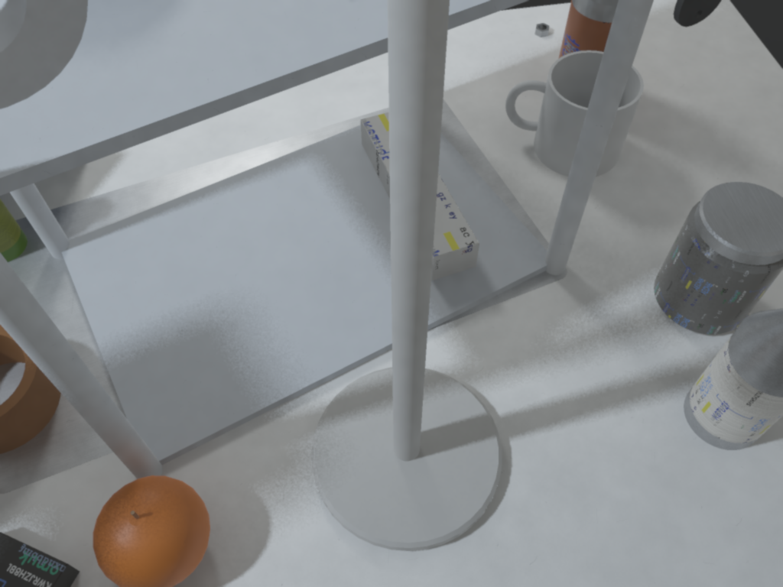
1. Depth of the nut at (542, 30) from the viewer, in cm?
85.6
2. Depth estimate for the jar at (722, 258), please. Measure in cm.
54.1
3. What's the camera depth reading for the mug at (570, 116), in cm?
67.0
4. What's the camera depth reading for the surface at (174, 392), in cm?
58.0
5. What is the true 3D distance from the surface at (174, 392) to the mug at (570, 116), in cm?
44.2
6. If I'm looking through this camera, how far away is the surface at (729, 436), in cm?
53.9
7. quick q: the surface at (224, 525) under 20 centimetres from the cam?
No.
